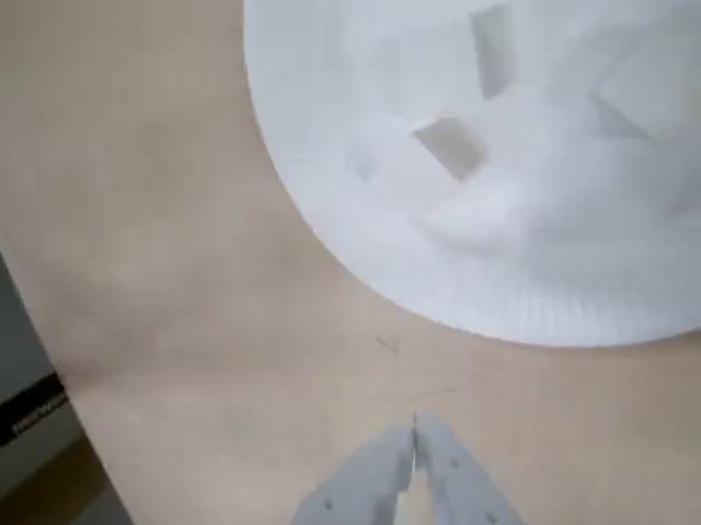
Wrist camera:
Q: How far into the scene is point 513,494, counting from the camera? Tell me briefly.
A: The estimated depth of point 513,494 from the camera is 0.195 meters.
